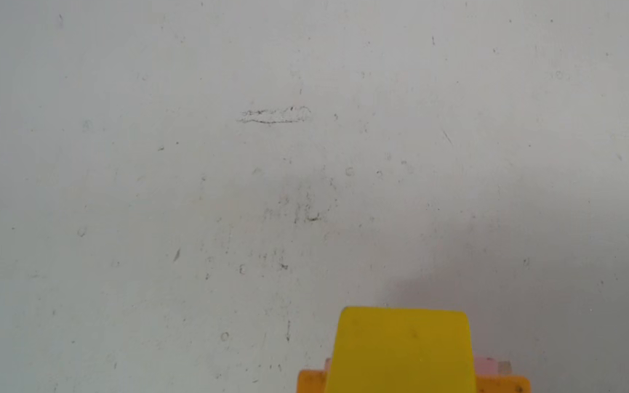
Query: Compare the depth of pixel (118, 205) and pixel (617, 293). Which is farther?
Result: pixel (118, 205)
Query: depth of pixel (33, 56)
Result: approx. 32.2 centimetres
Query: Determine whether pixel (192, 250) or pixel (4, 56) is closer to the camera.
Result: pixel (192, 250)
